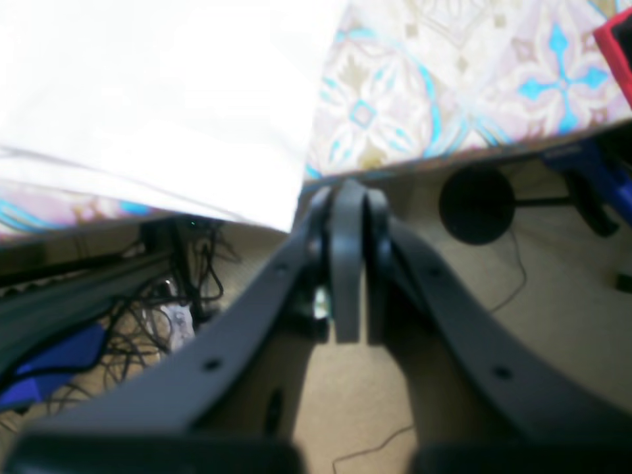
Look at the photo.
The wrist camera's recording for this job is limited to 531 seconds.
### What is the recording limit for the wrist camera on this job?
The recording limit is 531 seconds.

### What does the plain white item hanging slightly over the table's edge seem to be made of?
fabric

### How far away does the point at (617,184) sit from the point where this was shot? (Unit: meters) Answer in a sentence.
As far as I can tell, the point at (617,184) is 0.253 m from the camera.

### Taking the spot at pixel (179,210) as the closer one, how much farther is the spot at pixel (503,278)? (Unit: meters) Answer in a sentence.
Depth-wise, the spot at pixel (503,278) exceeds the spot at pixel (179,210) by 0.802 m.

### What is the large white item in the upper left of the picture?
a piece of white cloth

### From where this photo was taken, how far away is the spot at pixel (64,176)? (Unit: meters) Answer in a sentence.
The estimated depth of the spot at pixel (64,176) from the camera is 0.185 m.

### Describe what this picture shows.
A blurry dark gripper points toward a table with a patterned covering and a white cloth on it, with black cables and a blue object on the floor below.

